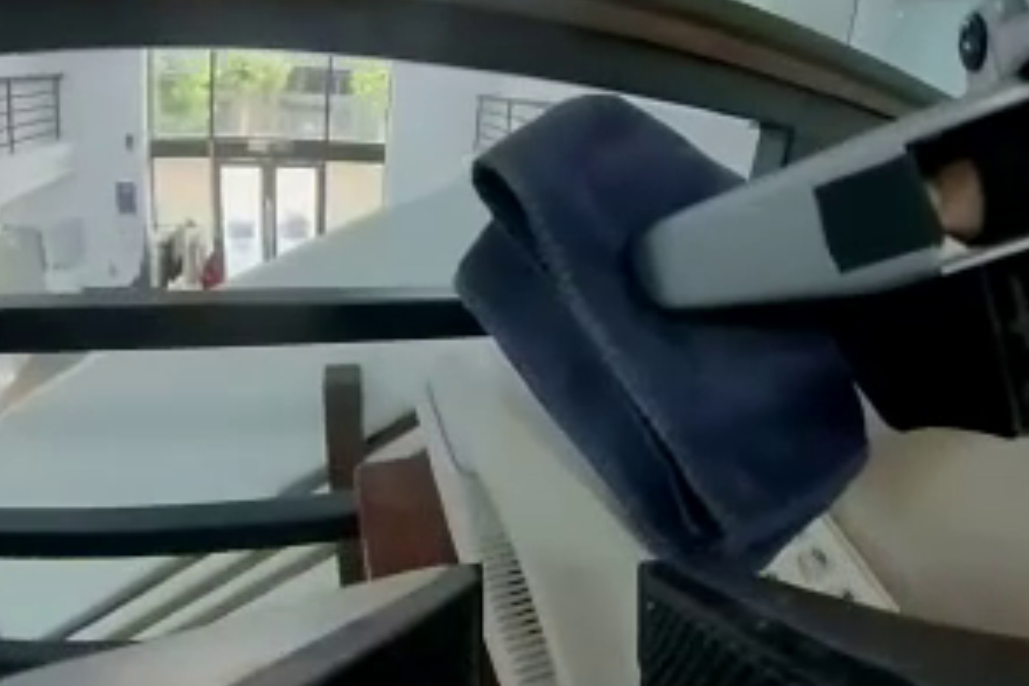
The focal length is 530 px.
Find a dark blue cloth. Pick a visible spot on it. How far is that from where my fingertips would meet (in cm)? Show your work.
Where the fingertips would meet: pixel (605, 566), depth ≈ 11.0 cm
Dark blue cloth: pixel (722, 432), depth ≈ 13.2 cm
Ahead = object depth - fingertip depth = 13.2 - 11.0 = 2.2 cm
Right of the fingertips ≈ 3.1 cm
Down from the fingertips ≈ -2.5 cm
Distance = √(ahead² + right² + down²) = √(2.2² + 3.1² + (-2.5)²) = 4.5 cm
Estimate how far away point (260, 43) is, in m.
0.216
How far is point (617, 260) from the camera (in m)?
0.142
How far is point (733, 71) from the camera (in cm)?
32.2
